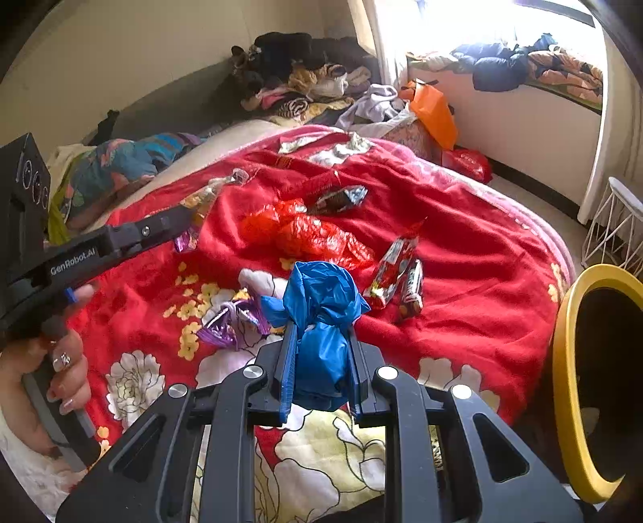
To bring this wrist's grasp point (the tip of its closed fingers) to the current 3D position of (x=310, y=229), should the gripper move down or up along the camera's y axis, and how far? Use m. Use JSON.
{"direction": "up", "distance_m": 0.073}

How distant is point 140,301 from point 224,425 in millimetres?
327

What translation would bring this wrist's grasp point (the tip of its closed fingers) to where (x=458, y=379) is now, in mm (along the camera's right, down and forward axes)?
(99, 47, 14)

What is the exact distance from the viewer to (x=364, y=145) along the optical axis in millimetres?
470

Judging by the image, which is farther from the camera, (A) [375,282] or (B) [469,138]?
(B) [469,138]

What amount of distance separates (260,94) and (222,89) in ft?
1.898

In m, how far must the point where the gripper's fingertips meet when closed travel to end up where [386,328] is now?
0.073

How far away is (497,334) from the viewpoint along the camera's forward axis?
0.159 metres

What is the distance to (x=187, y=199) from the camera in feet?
0.510

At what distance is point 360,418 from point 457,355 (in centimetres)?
12.5

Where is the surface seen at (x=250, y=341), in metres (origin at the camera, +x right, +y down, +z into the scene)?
(-0.063, 0.070, 0.210)

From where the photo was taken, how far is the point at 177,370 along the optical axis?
19.9 centimetres

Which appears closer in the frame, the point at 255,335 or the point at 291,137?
the point at 255,335

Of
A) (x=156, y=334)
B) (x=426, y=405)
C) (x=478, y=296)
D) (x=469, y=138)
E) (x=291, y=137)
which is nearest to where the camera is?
(x=426, y=405)

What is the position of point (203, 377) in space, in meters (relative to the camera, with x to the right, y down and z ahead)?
(-0.106, 0.103, 0.190)

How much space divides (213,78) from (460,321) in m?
2.326

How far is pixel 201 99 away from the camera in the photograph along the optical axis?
5.030ft

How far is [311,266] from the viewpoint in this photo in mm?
129

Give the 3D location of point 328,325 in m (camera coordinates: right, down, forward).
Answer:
(0.004, 0.027, 0.106)

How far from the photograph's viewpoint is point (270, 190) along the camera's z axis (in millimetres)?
417

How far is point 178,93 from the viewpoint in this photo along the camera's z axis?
1443 mm

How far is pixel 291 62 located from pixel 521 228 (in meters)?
1.727

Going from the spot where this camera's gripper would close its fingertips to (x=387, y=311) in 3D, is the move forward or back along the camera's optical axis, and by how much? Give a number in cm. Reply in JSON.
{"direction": "forward", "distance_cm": 7.4}

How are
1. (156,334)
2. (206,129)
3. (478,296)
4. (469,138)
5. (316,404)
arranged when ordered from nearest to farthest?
(316,404), (478,296), (156,334), (469,138), (206,129)

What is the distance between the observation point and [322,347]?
9.6 cm

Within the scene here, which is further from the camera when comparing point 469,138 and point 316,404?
point 469,138

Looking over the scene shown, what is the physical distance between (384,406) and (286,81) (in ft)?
5.881
